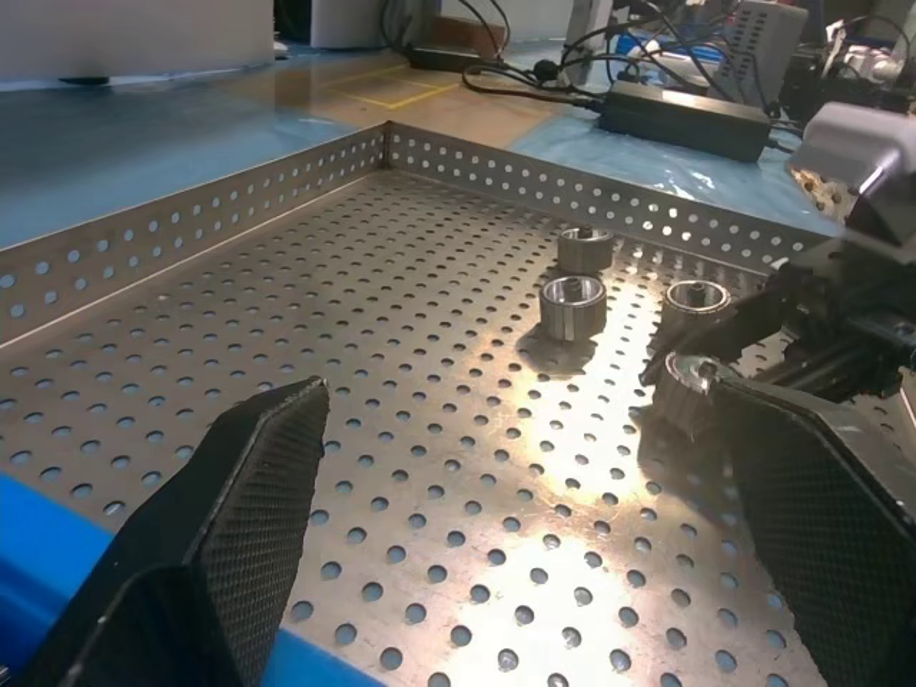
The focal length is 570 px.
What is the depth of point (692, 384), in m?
0.242
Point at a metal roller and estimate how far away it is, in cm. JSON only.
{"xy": [574, 301], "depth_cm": 31.4}
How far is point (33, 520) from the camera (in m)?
0.115
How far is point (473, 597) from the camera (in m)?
0.171
